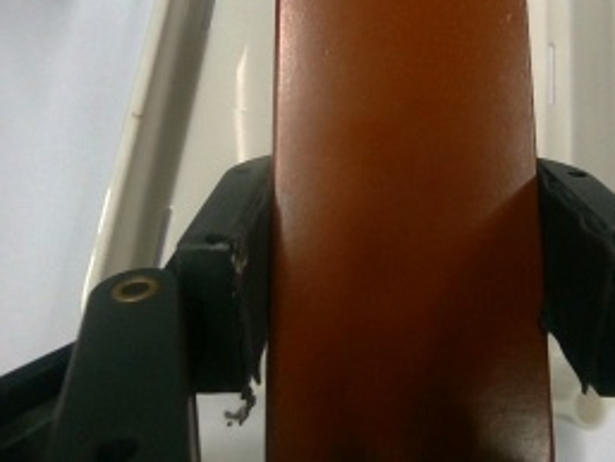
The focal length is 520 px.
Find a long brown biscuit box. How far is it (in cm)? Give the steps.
Position in the image: (400, 175)
Opposite edges: (276, 174), (534, 174)
Span in pixels = 534 - 276 = 258 px
Actual span ≈ 4.6 cm
Depth = focal length · actual span / span in pixels = 520 · 4.6 / 258 = 9.3 cm
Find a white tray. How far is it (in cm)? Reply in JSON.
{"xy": [147, 128], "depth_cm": 18.9}
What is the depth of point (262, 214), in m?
0.085
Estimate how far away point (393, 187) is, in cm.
8.9
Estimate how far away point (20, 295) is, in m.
0.193
